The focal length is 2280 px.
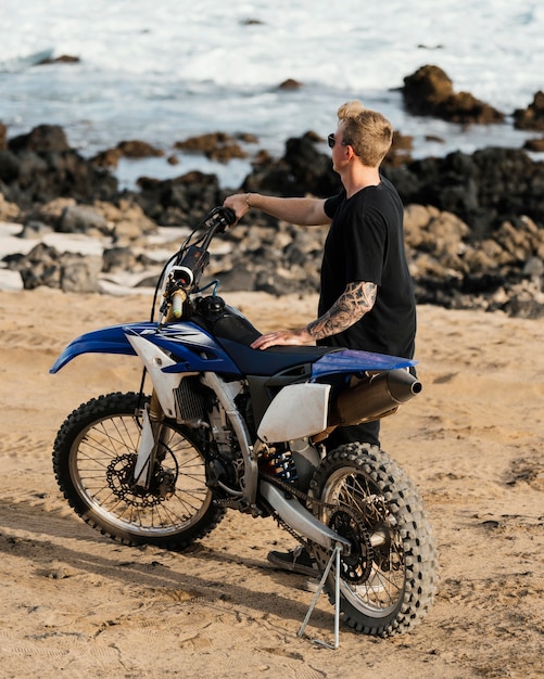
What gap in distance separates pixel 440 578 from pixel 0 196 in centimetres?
2884

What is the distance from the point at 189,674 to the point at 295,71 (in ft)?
208

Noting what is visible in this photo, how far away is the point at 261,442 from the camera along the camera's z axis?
9484 millimetres

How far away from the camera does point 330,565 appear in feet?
29.9

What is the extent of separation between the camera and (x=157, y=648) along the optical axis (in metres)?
8.84

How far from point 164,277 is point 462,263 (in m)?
22.1

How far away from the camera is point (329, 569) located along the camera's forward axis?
30.3 ft

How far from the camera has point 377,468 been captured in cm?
876

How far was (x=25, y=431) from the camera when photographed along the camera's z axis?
15.5 metres

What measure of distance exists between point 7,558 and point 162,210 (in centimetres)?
2932

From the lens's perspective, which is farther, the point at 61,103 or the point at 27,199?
the point at 61,103

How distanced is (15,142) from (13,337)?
34.0 metres

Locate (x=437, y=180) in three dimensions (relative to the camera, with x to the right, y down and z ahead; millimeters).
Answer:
(3207, -3091, 44250)

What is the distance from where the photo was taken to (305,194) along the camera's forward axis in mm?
46844

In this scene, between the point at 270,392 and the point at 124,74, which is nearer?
the point at 270,392

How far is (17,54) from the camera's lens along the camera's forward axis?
72.0 metres

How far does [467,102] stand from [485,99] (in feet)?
11.4

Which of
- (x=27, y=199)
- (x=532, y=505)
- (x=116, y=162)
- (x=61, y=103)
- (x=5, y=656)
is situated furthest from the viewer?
(x=61, y=103)

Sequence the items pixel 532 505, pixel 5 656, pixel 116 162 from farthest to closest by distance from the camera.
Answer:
pixel 116 162, pixel 532 505, pixel 5 656

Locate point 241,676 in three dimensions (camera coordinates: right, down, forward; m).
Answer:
(-0.11, 1.25, 8.41)

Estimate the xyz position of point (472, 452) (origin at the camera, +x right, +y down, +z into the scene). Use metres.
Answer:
(1.32, 0.75, 14.96)

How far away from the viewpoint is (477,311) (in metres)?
24.9

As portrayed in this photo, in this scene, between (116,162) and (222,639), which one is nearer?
(222,639)
